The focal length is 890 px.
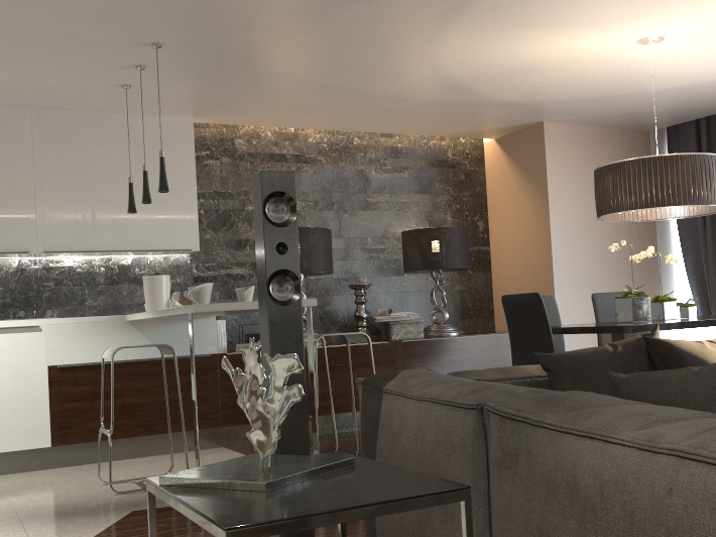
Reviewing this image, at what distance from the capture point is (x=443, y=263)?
752cm

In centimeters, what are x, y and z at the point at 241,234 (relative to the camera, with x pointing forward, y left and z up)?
(744, 95, 28)

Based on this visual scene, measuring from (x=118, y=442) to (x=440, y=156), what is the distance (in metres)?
3.87

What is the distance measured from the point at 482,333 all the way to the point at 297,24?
3653mm

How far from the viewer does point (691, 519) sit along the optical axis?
1.14m

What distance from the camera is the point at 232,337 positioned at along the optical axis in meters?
7.35

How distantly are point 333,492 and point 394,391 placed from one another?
0.93 m

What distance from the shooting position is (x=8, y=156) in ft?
21.1

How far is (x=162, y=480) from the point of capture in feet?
6.00

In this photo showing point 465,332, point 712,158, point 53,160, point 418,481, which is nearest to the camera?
point 418,481

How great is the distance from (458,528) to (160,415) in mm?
4699

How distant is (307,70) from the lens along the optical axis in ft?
19.1

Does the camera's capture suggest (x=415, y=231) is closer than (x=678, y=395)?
No

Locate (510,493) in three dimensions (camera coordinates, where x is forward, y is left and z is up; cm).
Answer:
(168, -29, -43)

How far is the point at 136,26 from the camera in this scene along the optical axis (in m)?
4.88

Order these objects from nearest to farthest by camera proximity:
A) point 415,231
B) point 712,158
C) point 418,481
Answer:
point 418,481, point 712,158, point 415,231

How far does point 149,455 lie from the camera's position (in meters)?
6.35

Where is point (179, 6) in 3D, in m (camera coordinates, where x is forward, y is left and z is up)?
(4.59, 0.89, 1.32)

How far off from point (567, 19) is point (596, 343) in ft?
11.8

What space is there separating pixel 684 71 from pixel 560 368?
4181mm

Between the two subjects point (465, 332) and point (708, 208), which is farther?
point (465, 332)

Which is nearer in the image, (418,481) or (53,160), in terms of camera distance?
(418,481)

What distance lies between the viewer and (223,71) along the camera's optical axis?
5766 mm
